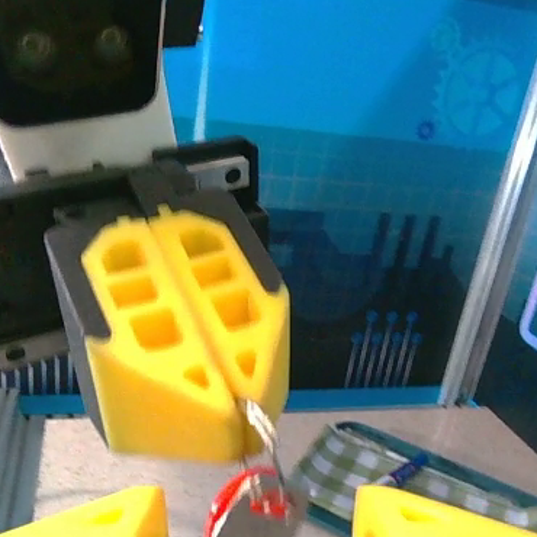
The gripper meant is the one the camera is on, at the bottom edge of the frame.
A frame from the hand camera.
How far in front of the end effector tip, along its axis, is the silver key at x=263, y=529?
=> 1.8 cm along the approach axis.
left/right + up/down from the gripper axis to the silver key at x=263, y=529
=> Move 0.1 cm right and 2.3 cm down.
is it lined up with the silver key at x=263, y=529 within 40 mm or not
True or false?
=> True
